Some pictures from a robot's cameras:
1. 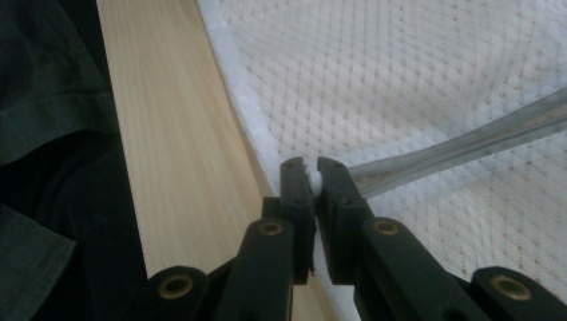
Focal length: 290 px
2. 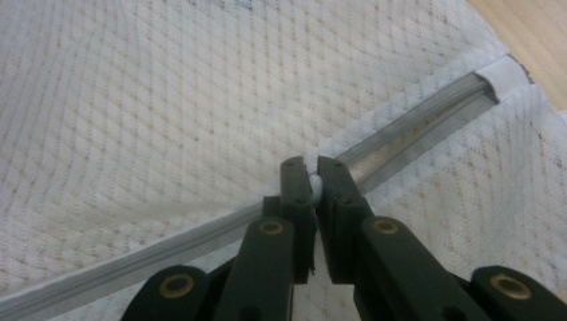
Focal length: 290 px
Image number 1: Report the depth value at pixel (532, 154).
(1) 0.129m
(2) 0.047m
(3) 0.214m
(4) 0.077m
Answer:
1
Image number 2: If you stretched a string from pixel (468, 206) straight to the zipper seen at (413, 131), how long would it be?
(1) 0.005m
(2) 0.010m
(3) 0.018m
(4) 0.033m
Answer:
4
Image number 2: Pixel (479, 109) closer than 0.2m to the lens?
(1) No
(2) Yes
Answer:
2
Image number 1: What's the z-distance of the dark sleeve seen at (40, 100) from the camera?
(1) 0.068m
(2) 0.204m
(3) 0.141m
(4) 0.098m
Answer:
2
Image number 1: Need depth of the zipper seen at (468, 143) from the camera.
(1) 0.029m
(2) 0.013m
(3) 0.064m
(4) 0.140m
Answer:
4
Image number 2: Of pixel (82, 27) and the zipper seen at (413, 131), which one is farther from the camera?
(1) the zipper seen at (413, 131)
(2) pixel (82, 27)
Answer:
2
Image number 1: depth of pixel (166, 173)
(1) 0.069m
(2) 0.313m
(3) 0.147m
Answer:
3
